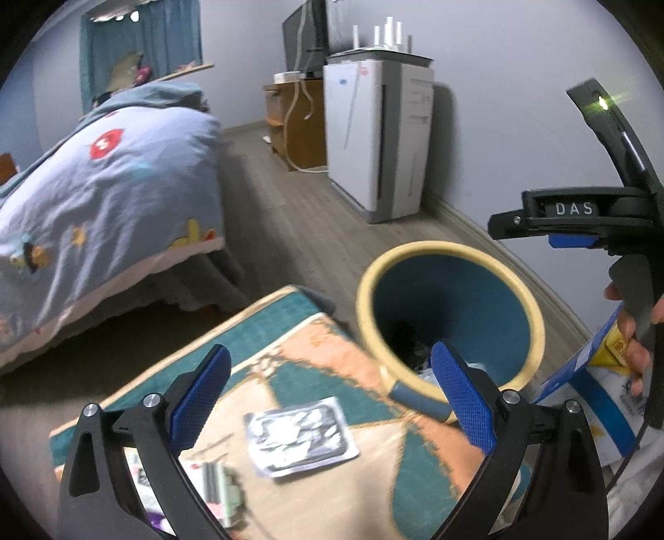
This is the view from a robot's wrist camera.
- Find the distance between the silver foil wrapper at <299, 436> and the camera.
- 201 mm
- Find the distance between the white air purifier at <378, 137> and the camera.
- 683 mm
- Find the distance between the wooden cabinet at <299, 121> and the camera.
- 1105 mm
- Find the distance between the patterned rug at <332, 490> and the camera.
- 174 mm
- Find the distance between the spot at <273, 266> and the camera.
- 746 mm
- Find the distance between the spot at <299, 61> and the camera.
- 928 mm
